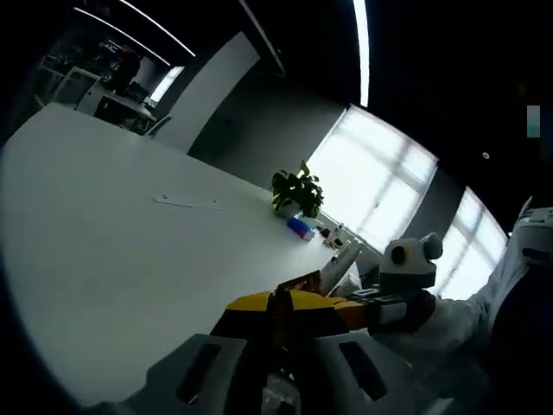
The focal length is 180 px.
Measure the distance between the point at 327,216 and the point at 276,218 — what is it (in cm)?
162.0

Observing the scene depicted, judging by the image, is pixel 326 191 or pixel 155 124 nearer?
pixel 155 124

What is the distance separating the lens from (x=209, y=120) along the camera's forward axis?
3308 millimetres

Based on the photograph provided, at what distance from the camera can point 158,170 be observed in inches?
18.82

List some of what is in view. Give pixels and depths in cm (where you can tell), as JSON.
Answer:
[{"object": "white pouch", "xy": [341, 264], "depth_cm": 25.8}, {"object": "small brown foil sachet", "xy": [282, 296]}, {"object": "potted plant", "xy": [296, 192], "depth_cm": 109.6}]

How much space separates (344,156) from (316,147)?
17.16 inches

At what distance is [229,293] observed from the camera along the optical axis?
25.6cm

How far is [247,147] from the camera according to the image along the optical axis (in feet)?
9.723

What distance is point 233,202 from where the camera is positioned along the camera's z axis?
2.417 feet

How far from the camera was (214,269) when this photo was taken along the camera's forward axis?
28.8cm

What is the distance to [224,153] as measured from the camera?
3.079m

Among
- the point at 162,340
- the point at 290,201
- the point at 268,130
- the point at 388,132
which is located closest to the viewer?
the point at 162,340

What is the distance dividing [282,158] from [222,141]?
1250 millimetres

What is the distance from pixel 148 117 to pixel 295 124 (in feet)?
7.237

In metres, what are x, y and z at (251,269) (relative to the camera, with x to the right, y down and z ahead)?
(-0.062, 0.130, 0.366)

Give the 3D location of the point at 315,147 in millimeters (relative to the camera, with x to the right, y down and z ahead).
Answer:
(532, -902, 2617)

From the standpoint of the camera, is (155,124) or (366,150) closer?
(155,124)

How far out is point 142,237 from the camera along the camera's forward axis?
221 mm
